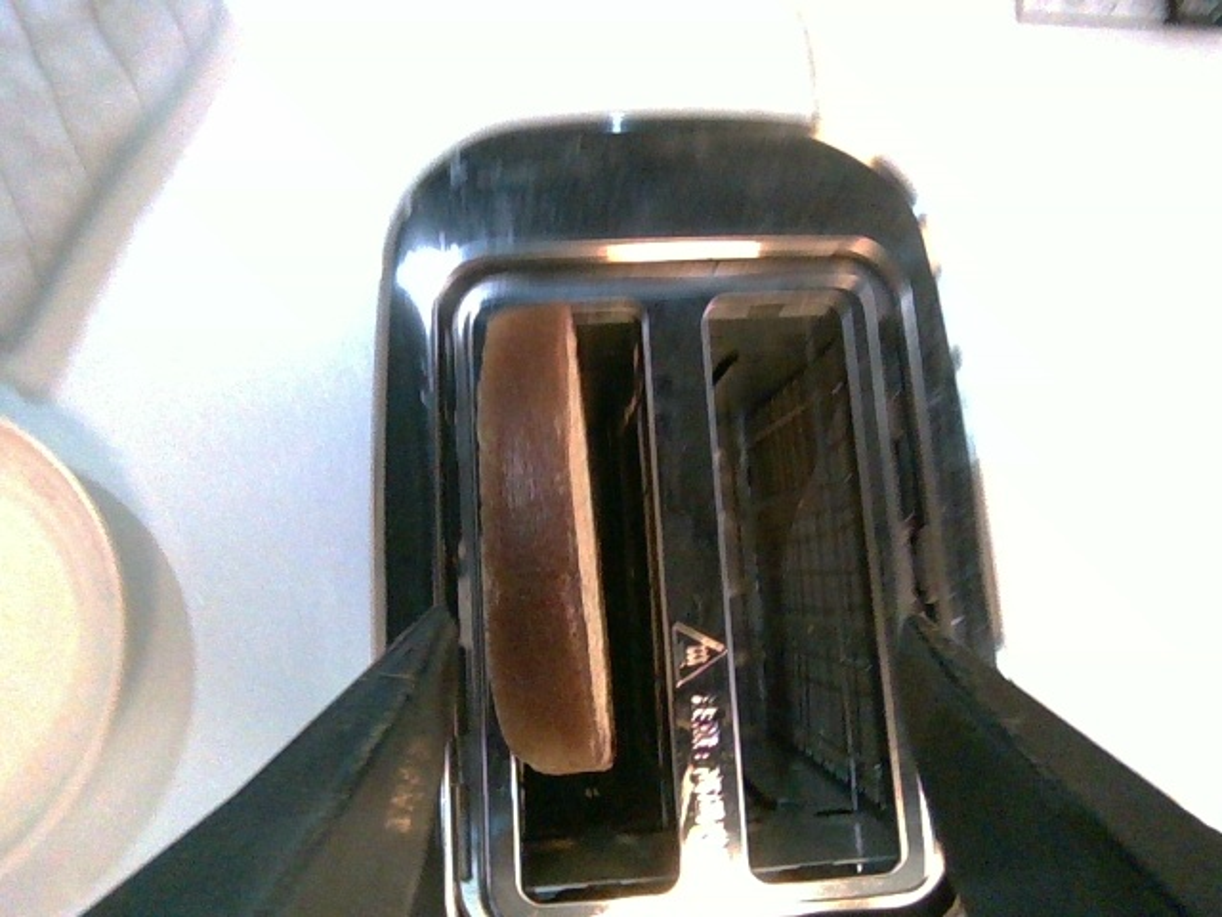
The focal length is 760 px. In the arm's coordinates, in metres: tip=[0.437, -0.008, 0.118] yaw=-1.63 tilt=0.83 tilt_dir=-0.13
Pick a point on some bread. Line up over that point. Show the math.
Bread: at (541, 566)
Going straight down, the gripper lands at: (627, 658)
Error right in the picture ≈ -0.017 m
Error up in the picture ≈ 0.016 m
Picture right, in the arm's axes = (cos(yaw), sin(yaw)) = (cos(-1.63), sin(-1.63)) = (-0.059, -0.998)
Picture up, in the arm's axes = (-sin(yaw), cos(yaw)) = (0.998, -0.059)
Move = error right · picture right + error up · picture up = -0.017 · (-0.059, -0.998) + 0.016 · (0.998, -0.059) = (0.017, 0.016) m
Goal = tip + move = (0.437, -0.008) + (0.017, 0.016) = (0.454, 0.008) m
Length of the move = √(0.017² + 0.016²) = 0.023 m
Lined up already (within 0.02 m)? 0.023 ≥ 0.02, so no
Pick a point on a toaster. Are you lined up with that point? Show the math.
Toaster: at (680, 268)
Going straight down, the gripper lands at: (627, 658)
Error right in the picture ≈ 0.015 m
Error up in the picture ≈ 0.099 m
Picture right, in the arm's axes = (cos(yaw), sin(yaw)) = (cos(-1.63), sin(-1.63)) = (-0.059, -0.998)
Picture up, in the arm's axes = (-sin(yaw), cos(yaw)) = (0.998, -0.059)
Move = error right · picture right + error up · picture up = 0.015 · (-0.059, -0.998) + 0.099 · (0.998, -0.059) = (0.098, -0.021) m
Goal = tip + move = (0.437, -0.008) + (0.098, -0.021) = (0.535, -0.029) m
Length of the move = √(0.098² + (-0.021)²) = 0.100 m
Lined up (within 0.02 m)? 0.100 ≥ 0.02, so no
